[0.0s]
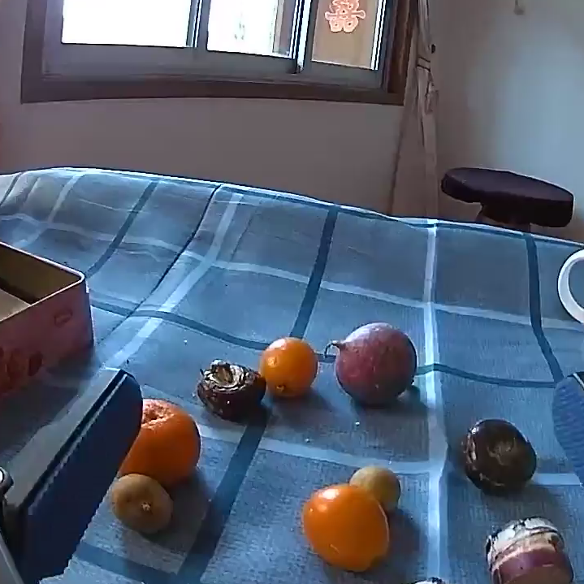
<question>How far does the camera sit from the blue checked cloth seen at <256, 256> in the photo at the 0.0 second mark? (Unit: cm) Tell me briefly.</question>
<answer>Its depth is about 46.4 cm.</answer>
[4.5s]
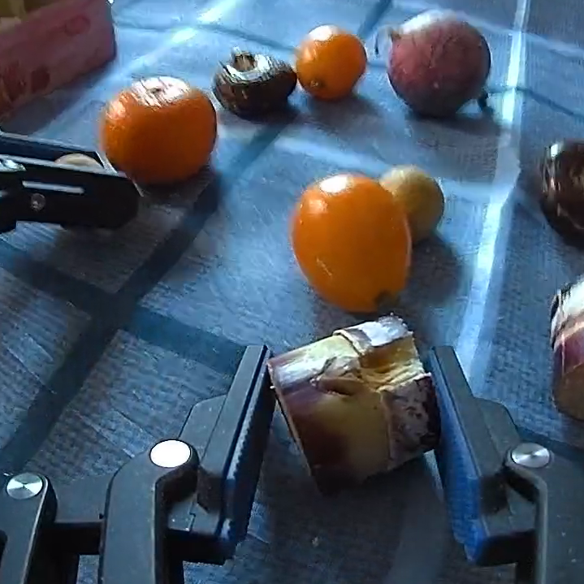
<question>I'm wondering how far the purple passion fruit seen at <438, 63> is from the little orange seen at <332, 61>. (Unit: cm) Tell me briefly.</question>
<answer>Estimated: 5.2 cm.</answer>
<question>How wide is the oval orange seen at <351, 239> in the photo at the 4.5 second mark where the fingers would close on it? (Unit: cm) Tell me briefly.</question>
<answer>Probably around 3.4 cm.</answer>
